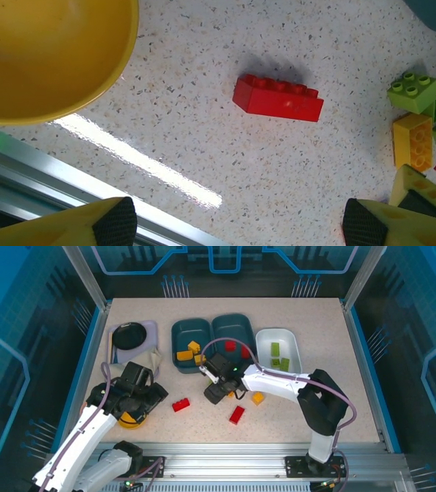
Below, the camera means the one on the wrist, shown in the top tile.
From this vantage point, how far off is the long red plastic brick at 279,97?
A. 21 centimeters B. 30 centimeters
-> A
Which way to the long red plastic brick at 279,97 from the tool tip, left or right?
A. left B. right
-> B
